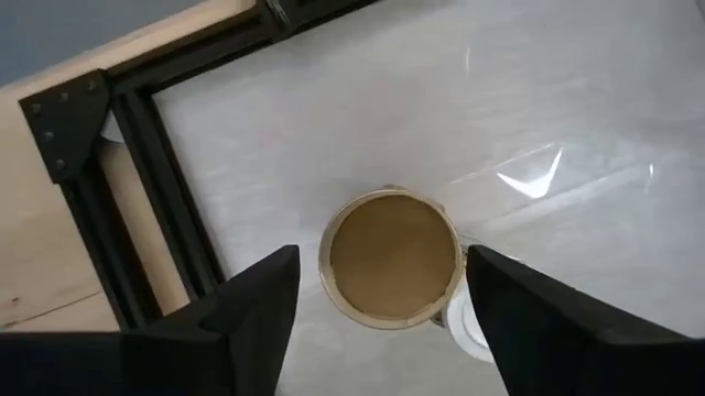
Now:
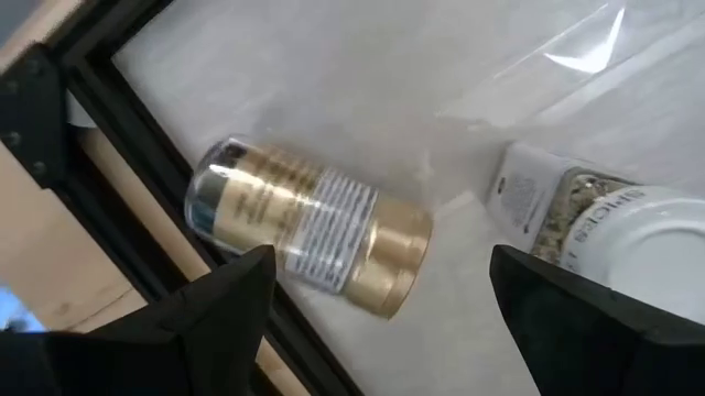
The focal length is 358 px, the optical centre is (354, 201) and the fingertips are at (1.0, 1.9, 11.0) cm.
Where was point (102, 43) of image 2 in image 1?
[153, 82]
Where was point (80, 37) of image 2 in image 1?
[137, 74]
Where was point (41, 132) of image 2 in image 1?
[74, 136]
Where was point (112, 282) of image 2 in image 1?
[77, 284]
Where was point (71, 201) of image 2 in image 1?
[73, 200]
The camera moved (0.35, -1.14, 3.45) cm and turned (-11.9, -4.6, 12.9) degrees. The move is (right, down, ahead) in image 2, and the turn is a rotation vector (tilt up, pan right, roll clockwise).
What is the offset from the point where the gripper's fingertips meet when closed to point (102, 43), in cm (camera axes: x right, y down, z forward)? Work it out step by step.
Match in image 1: (153, 82)
Lens distortion: small
Corrected for the turn = (153, 82) rotated by (11.9, 4.6, -12.9) degrees = (145, 49)
Parallax in x = 145 - 102 = 43 px
Pixels from centre = 145 - 354 = -209 px
Depth = (focal length * move right - pixels from centre * move ahead) / parallax = (358 * 0.35 - (-209) * 3.45) / 43 = (125.3 - (-721.05)) / 43 = 846.35 / 43 = 19.7 cm
Right of the camera: about -14.0 cm
Down from the camera: about -8.8 cm
Offset = (right, down, depth) - fingertips = (-14.0, -8.8, 19.7) - (1.0, 1.9, 11.0) = (-15.0, -10.7, 8.7) cm
Between the fingers? no
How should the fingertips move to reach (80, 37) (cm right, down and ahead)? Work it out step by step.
Match in image 1: (137, 74)
Lens distortion: small
Corrected for the turn = (137, 74) rotated by (11.9, 4.6, -12.9) degrees = (127, 45)
Parallax in x = 127 - 80 = 47 px
Pixels from centre = 127 - 354 = -227 px
Depth = (focal length * move right - pixels from centre * move ahead) / parallax = (358 * 0.35 - (-227) * 3.45) / 47 = (125.3 - (-783.15)) / 47 = 908.45 / 47 = 19.3 cm
Right of the camera: about -15.0 cm
Down from the camera: about -8.9 cm
Offset = (right, down, depth) - fingertips = (-15.0, -8.9, 19.3) - (1.0, 1.9, 11.0) = (-16.0, -10.8, 8.3) cm
Between the fingers? no
